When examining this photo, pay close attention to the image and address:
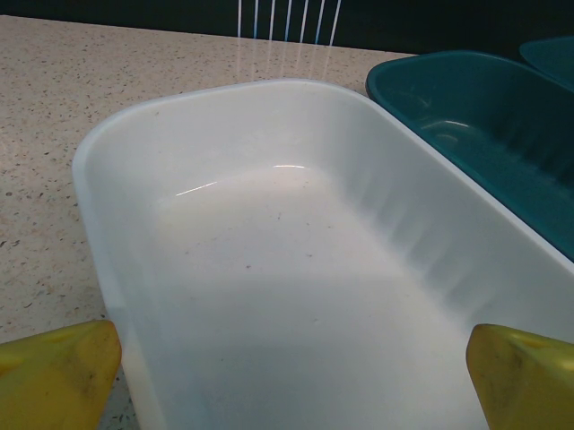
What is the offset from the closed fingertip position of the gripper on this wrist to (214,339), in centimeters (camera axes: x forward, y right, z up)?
(7.1, -3.5, -2.5)

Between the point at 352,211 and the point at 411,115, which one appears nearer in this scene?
the point at 352,211

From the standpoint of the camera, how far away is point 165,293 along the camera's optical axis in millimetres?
174

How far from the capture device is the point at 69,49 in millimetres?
337

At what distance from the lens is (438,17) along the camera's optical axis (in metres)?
0.41

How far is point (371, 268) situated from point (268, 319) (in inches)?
2.69

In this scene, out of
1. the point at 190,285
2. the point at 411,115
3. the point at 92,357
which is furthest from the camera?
the point at 411,115

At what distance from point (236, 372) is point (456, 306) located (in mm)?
119

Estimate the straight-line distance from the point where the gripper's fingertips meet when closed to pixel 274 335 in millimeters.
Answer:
81

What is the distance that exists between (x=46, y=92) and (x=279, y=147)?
207 millimetres

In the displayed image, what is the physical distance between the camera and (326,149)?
235 millimetres

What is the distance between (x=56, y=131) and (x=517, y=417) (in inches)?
11.90

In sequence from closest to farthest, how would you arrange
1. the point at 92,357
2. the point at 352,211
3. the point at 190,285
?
1. the point at 92,357
2. the point at 190,285
3. the point at 352,211

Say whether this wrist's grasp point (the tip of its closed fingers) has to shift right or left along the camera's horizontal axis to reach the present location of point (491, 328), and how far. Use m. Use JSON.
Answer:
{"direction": "right", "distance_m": 0.048}

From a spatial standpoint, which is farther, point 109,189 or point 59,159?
point 59,159

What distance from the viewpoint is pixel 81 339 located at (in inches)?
3.11

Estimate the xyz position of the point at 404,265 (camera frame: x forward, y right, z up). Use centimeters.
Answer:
(20.4, 6.9, -3.0)

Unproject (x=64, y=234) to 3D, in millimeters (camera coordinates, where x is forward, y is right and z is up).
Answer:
(196, -126, -11)

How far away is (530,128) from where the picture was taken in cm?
28.1

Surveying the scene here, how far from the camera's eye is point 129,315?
0.10 meters

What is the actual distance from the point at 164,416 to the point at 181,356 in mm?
68

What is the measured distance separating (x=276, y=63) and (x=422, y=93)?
0.528ft

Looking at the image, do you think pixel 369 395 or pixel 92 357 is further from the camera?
pixel 369 395

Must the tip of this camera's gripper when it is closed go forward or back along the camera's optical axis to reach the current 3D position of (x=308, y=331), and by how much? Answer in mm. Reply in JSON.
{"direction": "forward", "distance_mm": 80}

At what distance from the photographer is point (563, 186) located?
0.886ft

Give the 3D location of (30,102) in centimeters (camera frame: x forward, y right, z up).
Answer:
(27.3, -20.3, 8.9)

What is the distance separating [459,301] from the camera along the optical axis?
0.18m
